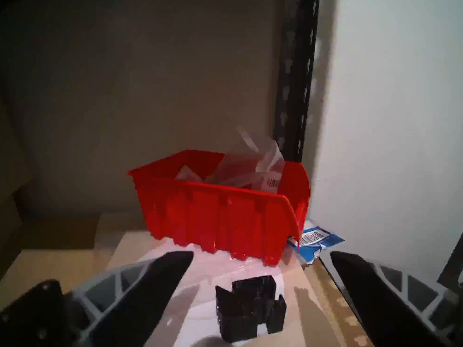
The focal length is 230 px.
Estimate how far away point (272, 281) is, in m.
0.162
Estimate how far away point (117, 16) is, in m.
0.240
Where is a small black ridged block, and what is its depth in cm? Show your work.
Location: (246, 306)
Endpoints: (217, 315), (284, 301)
Size in the image = √((284 − 217)² + (315 − 301)²) = 68 px
Actual size ≈ 4.3 cm
Distance = focal length × actual size / size in the image = 230 × 4.3 / 68 = 14.5 cm
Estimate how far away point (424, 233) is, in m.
0.579
